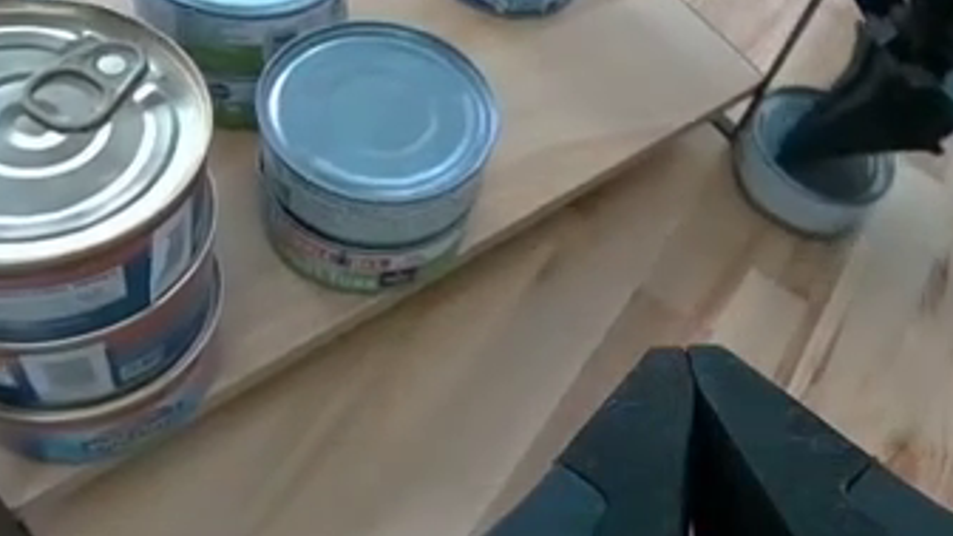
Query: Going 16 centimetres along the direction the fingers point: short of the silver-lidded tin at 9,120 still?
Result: No.
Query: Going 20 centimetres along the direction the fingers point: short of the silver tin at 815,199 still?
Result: Yes.
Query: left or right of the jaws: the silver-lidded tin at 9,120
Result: It's left for the silver-lidded tin at 9,120.
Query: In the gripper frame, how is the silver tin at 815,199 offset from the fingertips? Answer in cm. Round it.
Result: Shift 10 centimetres right, 10 centimetres down and 37 centimetres forward.
